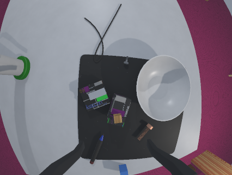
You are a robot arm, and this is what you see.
For this image, determine the depth of the marker at (x=96, y=150).

31.6cm

Can you measure the bolt at (x=145, y=131) to the marker at (x=96, y=150)?

17.7cm

Depth to the box at (x=118, y=108), please.

26.8cm

How far back is the block at (x=123, y=171) relative to the cube at (x=117, y=118), as seen by the camera?

5.2cm

How far is the point at (x=63, y=46) from me, looking through this camera?

31.8cm

How far away from the viewer does the bolt at (x=145, y=131) sit?

32.9cm

What distance separates the point at (x=117, y=11) from the camera?

32.6cm

distance from camera to the bowl at (x=163, y=88)?

34.5cm

